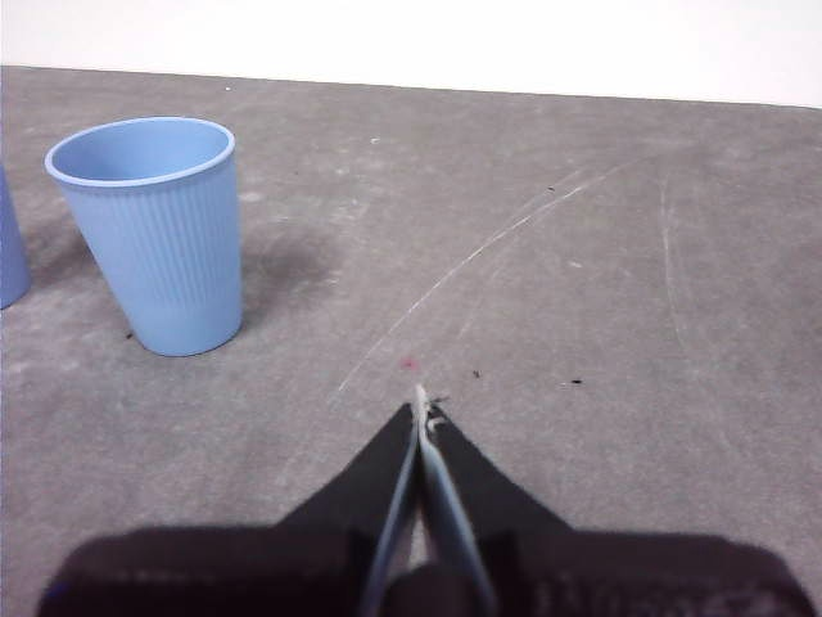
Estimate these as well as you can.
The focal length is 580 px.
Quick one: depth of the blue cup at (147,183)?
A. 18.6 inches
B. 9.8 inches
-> B
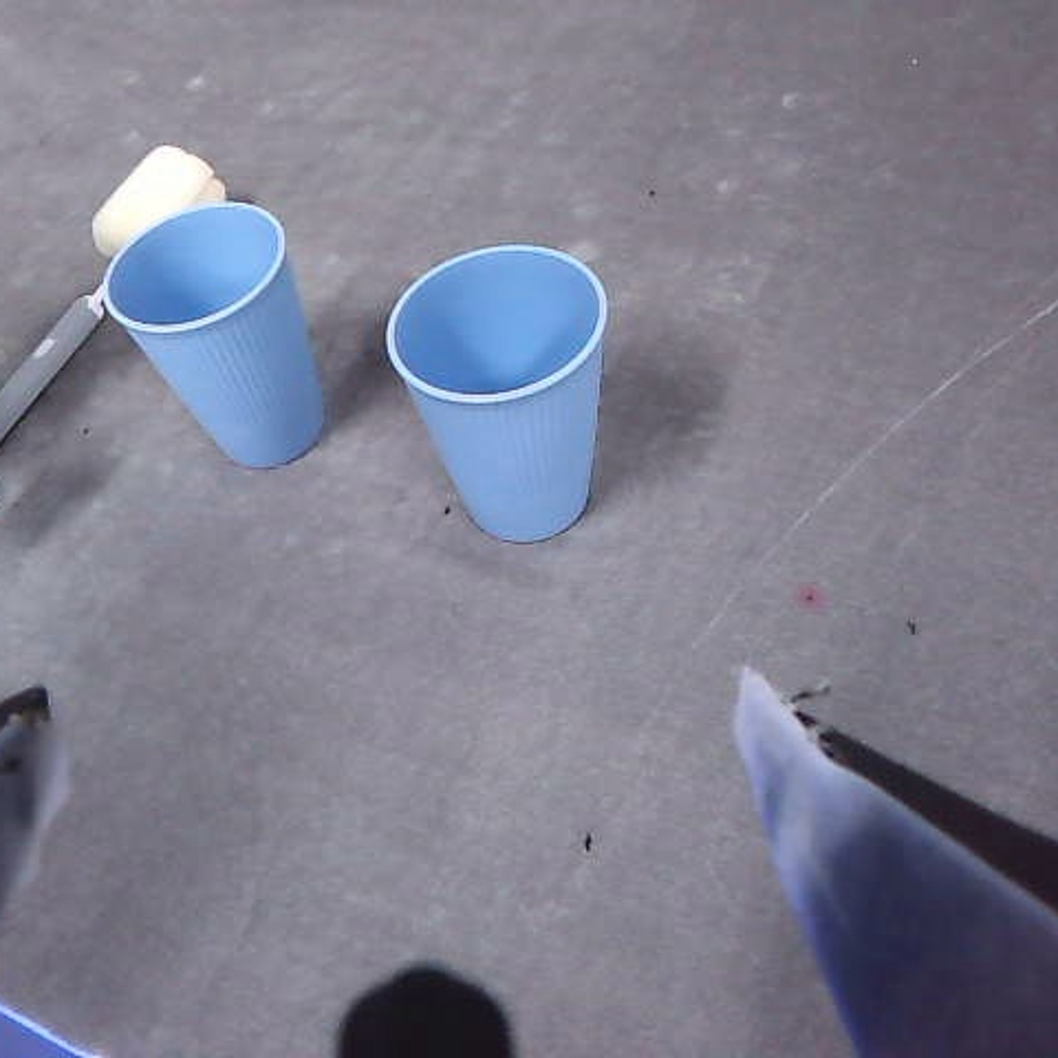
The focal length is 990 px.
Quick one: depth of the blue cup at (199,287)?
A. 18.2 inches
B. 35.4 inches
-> A
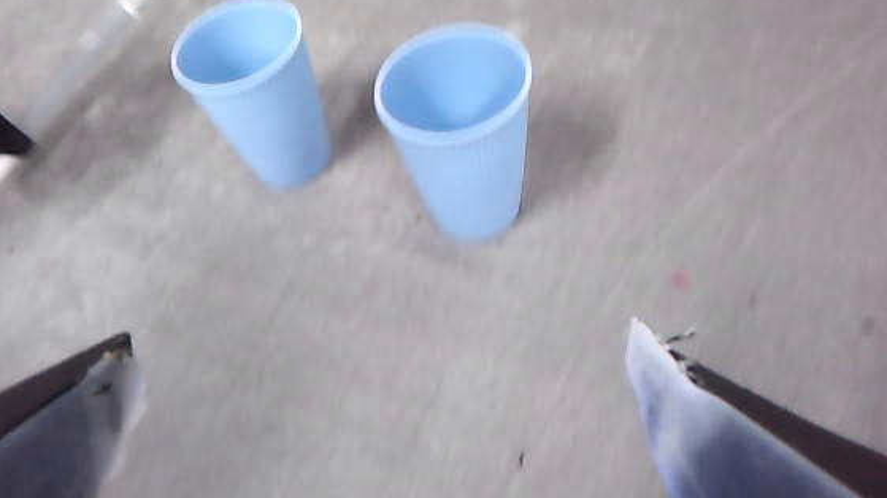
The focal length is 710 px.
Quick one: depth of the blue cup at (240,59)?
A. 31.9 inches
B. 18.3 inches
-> B
